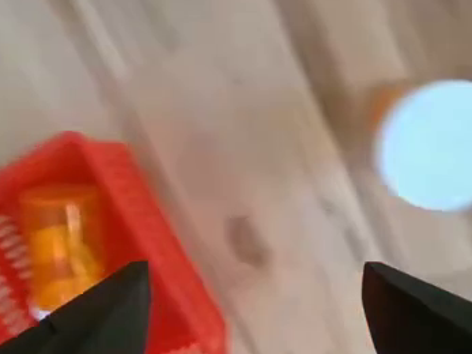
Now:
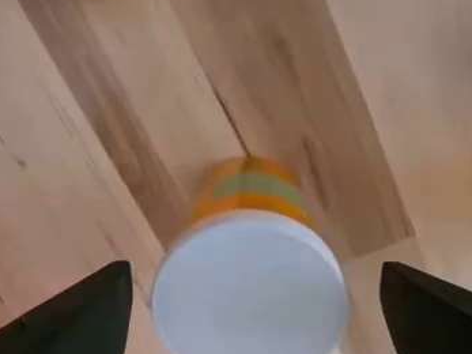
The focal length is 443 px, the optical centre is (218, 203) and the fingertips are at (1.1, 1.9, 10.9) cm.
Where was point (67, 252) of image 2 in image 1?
[261, 156]
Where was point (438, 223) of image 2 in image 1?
out of view
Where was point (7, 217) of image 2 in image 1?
[220, 126]
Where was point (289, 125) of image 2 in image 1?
[446, 53]
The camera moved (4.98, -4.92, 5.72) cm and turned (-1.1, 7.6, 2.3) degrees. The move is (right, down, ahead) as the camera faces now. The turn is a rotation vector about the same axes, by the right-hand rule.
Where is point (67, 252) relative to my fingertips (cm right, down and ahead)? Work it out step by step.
Same point in image 1: (261, 156)
Lens distortion: small
With the camera's turn undone = (261, 156) rotated by (1.1, -7.6, -2.3) degrees = (200, 147)
Shift in x = 200 - 67 = 133 px
Pixels from centre = 200 - 218 = -18 px
Depth = (focal length * move right - pixels from centre * move ahead) / shift = (443 * 4.98 - (-18) * 5.72) / 133 = (2206.14 - (-102.96)) / 133 = 2309.1 / 133 = 17.4 cm
Right of the camera = (x - centre x) * depth / focal length = (67 - 218) * 17.4 / 443 = -5.9 cm
Down from the camera = (y - centre y) * depth / focal length = (252 - 203) * 17.4 / 443 = 1.9 cm
Offset = (right, down, depth) - fingertips = (-5.9, 1.9, 17.4) - (1.1, 1.9, 10.9) = (-7.0, 0.0, 6.5) cm
Is that point where the fingertips would close? no
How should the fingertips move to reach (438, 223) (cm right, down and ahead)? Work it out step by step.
Same point in image 1: out of view, so can't triangulate
Depth by eye: about 16.1 cm
Right of the camera = (x - centre x) * depth / focal length = (438 - 218) * 16.1 / 443 = 8.0 cm
Down from the camera = (y - centre y) * depth / focal length = (223 - 203) * 16.1 / 443 = 0.7 cm
Offset = (right, down, depth) - fingertips = (8.0, 0.7, 16.1) - (1.1, 1.9, 10.9) = (6.9, -1.2, 5.2) cm
Is that point where the fingertips would close? no
